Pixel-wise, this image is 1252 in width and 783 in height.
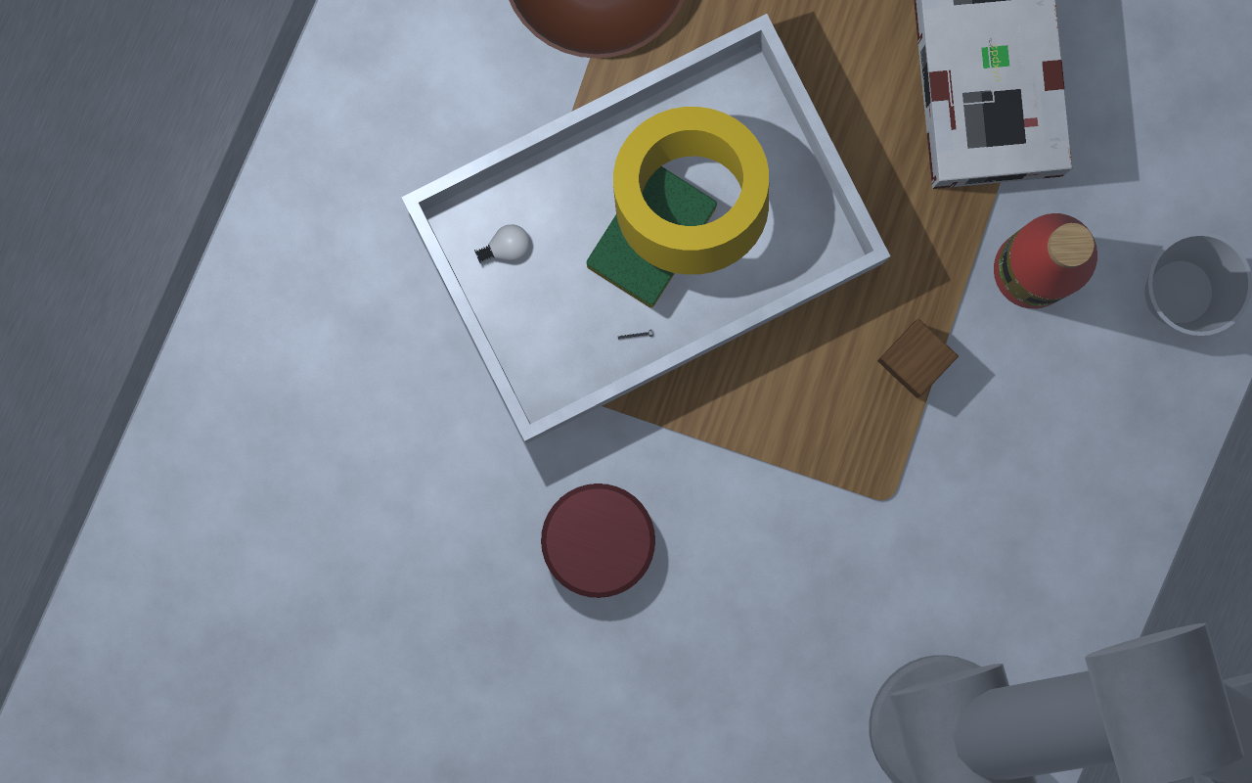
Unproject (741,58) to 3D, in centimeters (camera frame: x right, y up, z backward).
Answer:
(8.7, 25.1, -269.5)

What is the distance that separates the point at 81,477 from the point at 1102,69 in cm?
116.3

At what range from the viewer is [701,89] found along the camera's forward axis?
2694 millimetres

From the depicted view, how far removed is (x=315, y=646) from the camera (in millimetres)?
2683

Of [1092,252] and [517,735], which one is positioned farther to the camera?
[517,735]

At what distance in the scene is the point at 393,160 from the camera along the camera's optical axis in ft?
8.849

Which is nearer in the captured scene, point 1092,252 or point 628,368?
point 1092,252

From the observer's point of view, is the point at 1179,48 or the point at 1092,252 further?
the point at 1179,48

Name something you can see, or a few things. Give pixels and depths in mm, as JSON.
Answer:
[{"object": "can", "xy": [598, 540], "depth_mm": 2651}]

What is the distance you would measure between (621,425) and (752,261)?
0.517 feet

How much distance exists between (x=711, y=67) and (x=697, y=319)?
19.1cm

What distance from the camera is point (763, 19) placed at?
2624mm

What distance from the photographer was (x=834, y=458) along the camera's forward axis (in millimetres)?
2686

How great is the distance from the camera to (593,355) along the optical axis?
2.686 m

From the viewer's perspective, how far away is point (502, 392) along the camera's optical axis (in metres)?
2.613

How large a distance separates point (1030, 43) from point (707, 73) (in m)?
0.244

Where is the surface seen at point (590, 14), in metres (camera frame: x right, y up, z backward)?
(-0.027, 0.284, -2.695)

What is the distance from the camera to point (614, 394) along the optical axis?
2613 millimetres
